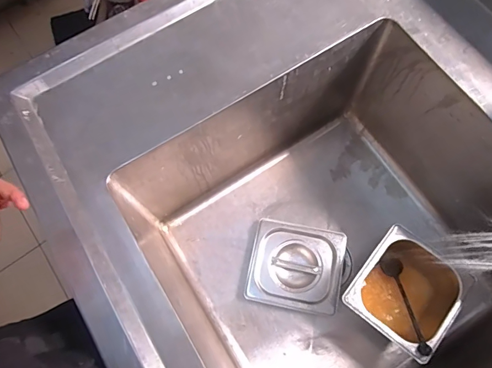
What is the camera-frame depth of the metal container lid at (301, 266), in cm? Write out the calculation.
Edges: (249, 259), (342, 277)
True size parallel to the image plane: about 19.4 cm
Size in the image = sqrt((342 - 249)^2 + (277 - 259)^2) = 95 px
Focal length: about 380 px
Depth = focal length * true size / size in the image = 380 * 19.4 / 95 = 77.6 cm
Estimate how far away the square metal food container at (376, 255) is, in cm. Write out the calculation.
Edges: (365, 261), (450, 328)
True size parallel to the image plane: about 19.7 cm
Size in the image = sqrt((450 - 365)^2 + (328 - 261)^2) = 108 px
Depth = focal length * true size / size in the image = 380 * 19.7 / 108 = 69.3 cm
